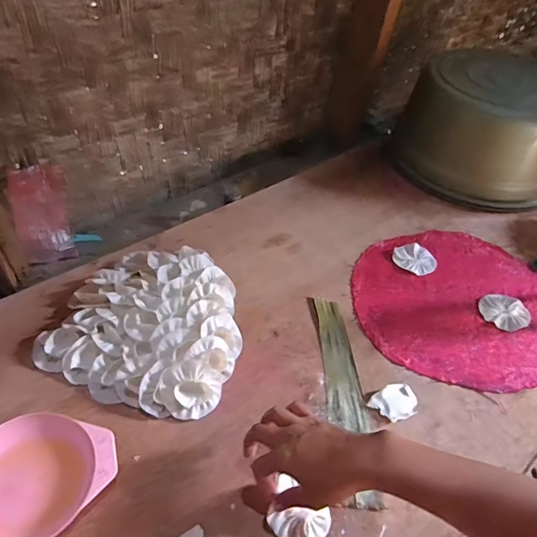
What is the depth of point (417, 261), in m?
0.790
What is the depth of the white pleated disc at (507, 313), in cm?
71.9
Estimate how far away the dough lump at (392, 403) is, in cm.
59.9
